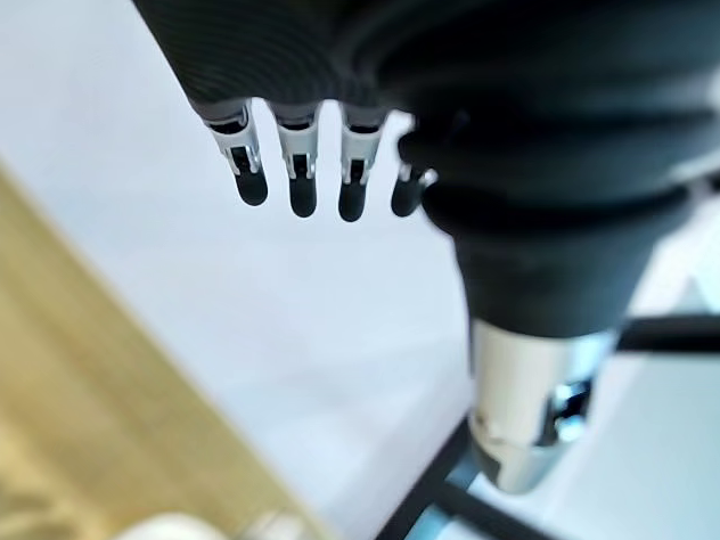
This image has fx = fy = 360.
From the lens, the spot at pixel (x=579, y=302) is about 70 mm away.
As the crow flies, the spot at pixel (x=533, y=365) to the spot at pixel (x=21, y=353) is 237 mm.
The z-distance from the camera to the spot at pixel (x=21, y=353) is 183 mm.
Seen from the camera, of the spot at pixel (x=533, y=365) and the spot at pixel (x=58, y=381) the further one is the spot at pixel (x=58, y=381).
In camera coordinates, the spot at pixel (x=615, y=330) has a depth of 75 mm.
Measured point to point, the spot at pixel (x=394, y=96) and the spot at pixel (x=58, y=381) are 223 mm apart.
